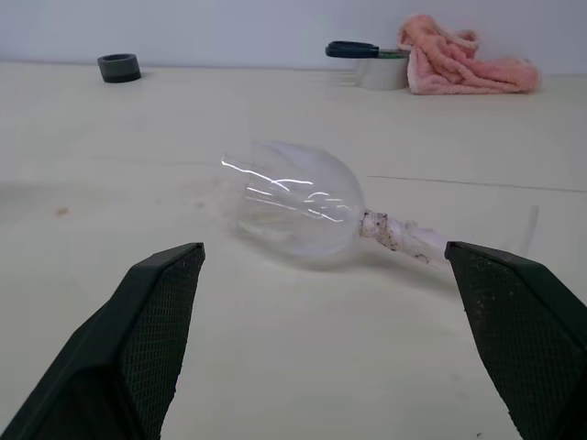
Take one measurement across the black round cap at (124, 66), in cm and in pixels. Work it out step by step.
Real span ~ 6.2 cm
Opposite edges: (101, 71), (138, 64)
Span in pixels = sqrt((138 - 101)**2 + (71 - 64)**2) = 38 px
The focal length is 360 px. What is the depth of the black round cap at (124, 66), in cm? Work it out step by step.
Distance = focal length * real span / span in pixels = 360 * 6.2 / 38 = 58.7 cm
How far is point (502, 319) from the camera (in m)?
0.077
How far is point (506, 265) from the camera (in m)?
0.077
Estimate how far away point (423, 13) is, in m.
0.547
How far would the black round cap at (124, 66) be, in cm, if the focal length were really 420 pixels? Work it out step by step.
Distance = focal length * real span / span in pixels = 420 * 6.2 / 38 = 68.5 cm
